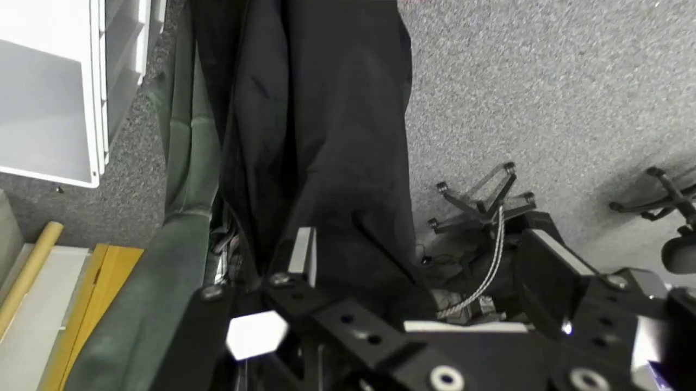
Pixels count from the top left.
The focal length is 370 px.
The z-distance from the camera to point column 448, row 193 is 2.25 m.
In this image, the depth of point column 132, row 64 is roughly 1.07 m.
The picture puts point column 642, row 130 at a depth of 1.99 m.
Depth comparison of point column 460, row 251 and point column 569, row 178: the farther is point column 460, row 251.
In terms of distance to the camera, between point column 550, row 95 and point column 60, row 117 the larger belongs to point column 550, row 95.
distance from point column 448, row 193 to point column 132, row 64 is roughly 1.76 m
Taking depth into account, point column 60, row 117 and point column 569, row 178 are 2.48 m apart.
